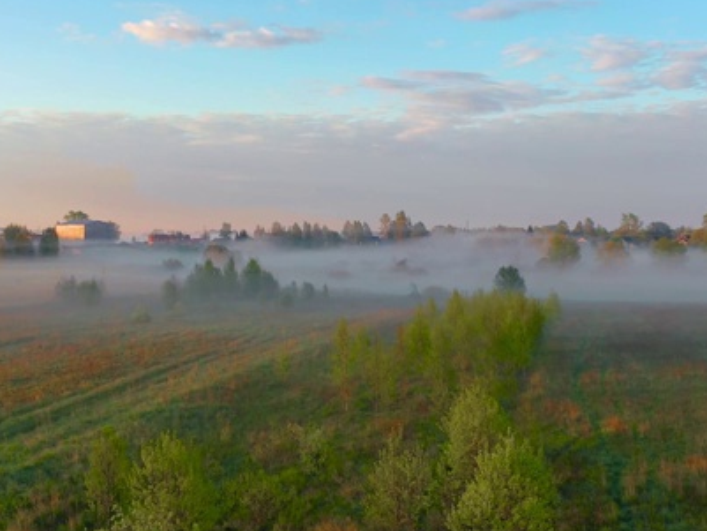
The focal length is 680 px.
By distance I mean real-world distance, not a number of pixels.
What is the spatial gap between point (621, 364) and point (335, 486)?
32.4m

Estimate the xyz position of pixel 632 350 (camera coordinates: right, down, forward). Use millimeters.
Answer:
(25296, 7728, 60119)

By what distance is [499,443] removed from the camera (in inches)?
945

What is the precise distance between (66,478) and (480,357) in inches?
1119

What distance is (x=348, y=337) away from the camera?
153ft

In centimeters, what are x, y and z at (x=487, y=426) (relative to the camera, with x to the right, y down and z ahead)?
(522, 624, 2621)

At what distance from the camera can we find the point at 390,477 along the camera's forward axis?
80.6 ft

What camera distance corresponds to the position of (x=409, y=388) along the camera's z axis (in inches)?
1806

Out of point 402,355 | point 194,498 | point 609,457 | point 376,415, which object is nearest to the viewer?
point 194,498

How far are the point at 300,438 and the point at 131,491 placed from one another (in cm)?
1010

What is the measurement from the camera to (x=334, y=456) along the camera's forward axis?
108 ft

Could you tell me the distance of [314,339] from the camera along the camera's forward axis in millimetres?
70111

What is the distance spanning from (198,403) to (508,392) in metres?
19.5

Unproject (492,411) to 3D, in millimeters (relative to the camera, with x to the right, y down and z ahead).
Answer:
(5416, 5676, 26122)

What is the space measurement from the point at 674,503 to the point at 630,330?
5153 cm

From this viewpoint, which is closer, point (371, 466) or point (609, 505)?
point (609, 505)

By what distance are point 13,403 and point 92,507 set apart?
2299 centimetres

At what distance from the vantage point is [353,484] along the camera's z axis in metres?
29.5

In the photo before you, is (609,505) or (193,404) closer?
(609,505)

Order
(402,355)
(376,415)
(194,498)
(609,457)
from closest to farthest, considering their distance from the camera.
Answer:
(194,498) → (609,457) → (376,415) → (402,355)

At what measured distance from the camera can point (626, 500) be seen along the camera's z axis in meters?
25.8

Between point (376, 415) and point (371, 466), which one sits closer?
point (371, 466)

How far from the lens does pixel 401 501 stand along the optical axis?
24.5m
